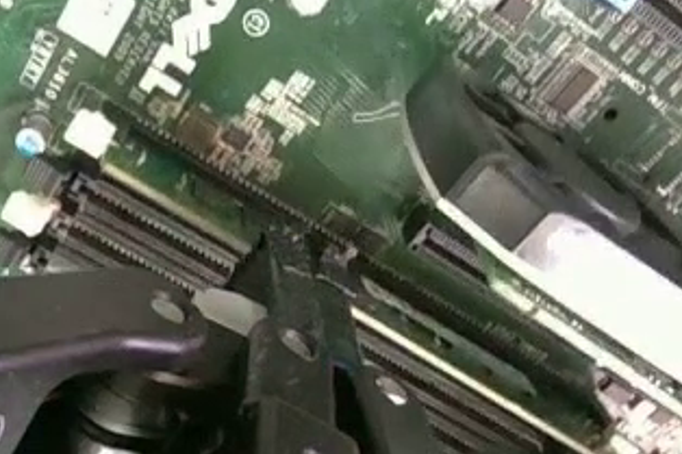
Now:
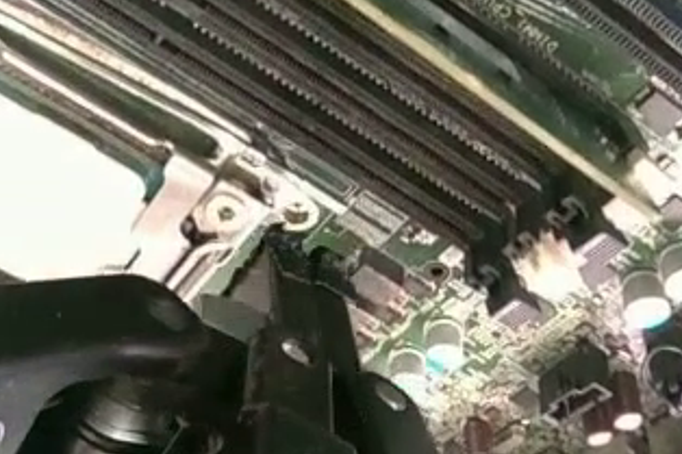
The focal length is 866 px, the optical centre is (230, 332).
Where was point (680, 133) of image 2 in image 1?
[631, 405]
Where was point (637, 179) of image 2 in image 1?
[612, 448]
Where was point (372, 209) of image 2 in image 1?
out of view
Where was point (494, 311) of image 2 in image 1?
out of view
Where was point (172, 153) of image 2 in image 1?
hidden
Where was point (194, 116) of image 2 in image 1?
hidden
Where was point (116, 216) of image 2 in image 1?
out of view
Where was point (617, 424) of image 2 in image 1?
out of view
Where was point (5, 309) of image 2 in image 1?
on the gripper
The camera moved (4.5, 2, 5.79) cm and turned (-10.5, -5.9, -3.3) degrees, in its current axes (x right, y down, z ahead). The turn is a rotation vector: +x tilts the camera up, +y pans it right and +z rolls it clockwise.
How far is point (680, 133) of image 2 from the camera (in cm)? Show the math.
In image 1: (631, 405)
Lens distortion: small
Without the rotation = (631, 405) rotated by (10.5, 5.9, 3.3) degrees = (744, 272)
Parallax in y = 272 - 133 = 139 px
Pixels from centre = 272 - 332 = -60 px
Depth = (focal length * move down - pixels from centre * move ahead) / parallax = (866 * 2 - (-60) * 5.79) / 139 = (1732 - (-347.4)) / 139 = 2079.4 / 139 = 15.0 cm
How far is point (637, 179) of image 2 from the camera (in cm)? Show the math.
In image 1: (612, 448)
Lens distortion: small
Without the rotation = (612, 448) rotated by (10.5, 5.9, 3.3) degrees = (716, 316)
Parallax in y = 316 - 179 = 137 px
Pixels from centre = 316 - 332 = -16 px
Depth = (focal length * move down - pixels from centre * move ahead) / parallax = (866 * 2 - (-16) * 5.79) / 137 = (1732 - (-92.64)) / 137 = 1824.64 / 137 = 13.3 cm
